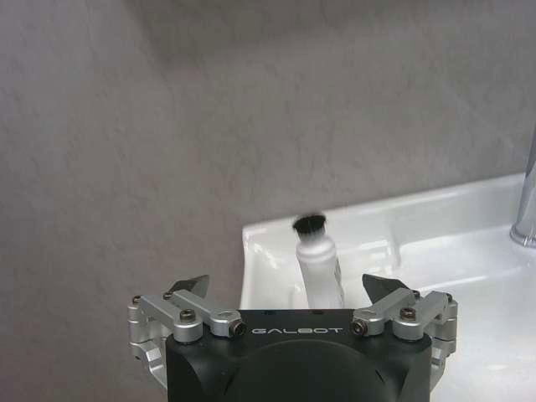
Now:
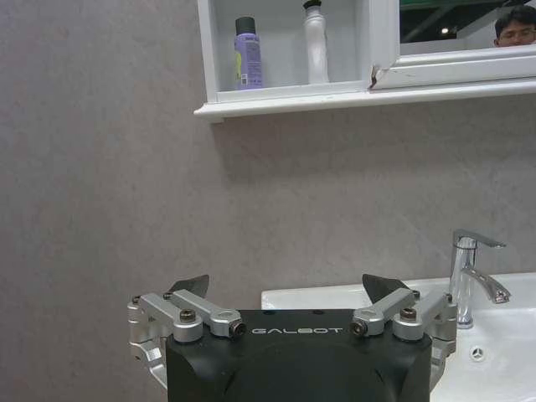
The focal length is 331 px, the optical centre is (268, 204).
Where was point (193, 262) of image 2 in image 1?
[140, 199]
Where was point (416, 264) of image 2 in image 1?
[466, 161]
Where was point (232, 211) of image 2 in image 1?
[178, 115]
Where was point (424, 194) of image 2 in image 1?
[483, 45]
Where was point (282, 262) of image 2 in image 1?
[267, 183]
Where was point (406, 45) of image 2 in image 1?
out of view
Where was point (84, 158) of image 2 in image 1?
out of view
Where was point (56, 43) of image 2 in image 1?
out of view
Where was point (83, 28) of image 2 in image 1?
out of view
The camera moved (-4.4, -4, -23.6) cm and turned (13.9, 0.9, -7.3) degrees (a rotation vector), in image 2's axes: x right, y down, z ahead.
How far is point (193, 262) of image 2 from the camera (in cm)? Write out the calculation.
In image 1: (140, 199)
Lens distortion: small
With the camera's turn undone = (140, 199) rotated by (-13.9, -0.9, 7.3) degrees = (128, 263)
Disparity in x = 128 - 193 = -65 px
Pixels from centre = 128 - 268 = -140 px
Depth = (focal length · move right - pixels from centre · move ahead) / disparity = (331 · (-4.4) - (-140) · (-23.6)) / (-65) = (-1456.4 - 3304) / (-65) = -4760.4 / (-65) = 73.2 cm
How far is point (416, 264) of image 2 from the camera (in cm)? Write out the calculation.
In image 1: (466, 161)
Lens distortion: small
With the camera's turn undone = (466, 161) rotated by (-13.9, -0.9, 7.3) degrees = (459, 267)
Disparity in x = 459 - 416 = 43 px
Pixels from centre = 459 - 268 = 191 px
Depth = (focal length · move right - pixels from centre · move ahead) / disparity = (331 · (-4.4) - 191 · (-23.6)) / 43 = (-1456.4 - (-4507.6)) / 43 = 3051.2 / 43 = 71.0 cm
